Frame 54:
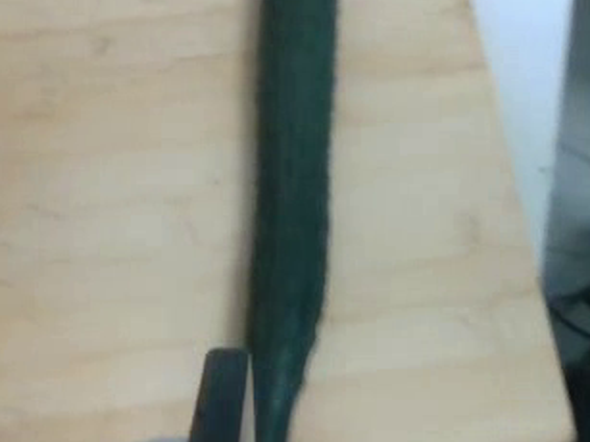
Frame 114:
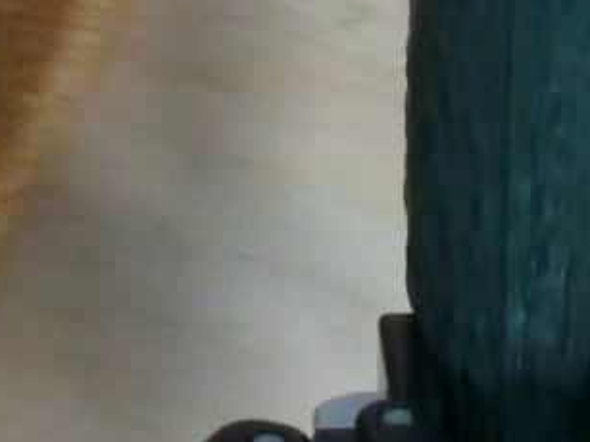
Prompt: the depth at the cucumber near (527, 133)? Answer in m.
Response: 0.163 metres

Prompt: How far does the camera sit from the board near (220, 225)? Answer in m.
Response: 0.351 metres

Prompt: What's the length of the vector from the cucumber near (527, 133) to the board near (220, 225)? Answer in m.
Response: 0.196 metres

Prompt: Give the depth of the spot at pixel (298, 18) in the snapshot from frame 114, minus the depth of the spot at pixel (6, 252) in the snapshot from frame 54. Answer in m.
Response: -0.175 metres

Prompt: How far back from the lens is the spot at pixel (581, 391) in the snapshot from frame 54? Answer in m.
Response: 1.059 metres

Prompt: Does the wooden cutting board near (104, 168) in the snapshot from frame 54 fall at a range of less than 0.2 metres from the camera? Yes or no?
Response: No

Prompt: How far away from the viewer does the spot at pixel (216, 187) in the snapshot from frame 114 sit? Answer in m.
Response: 0.352 metres

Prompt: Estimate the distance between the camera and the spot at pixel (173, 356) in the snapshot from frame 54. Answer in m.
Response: 0.525 metres

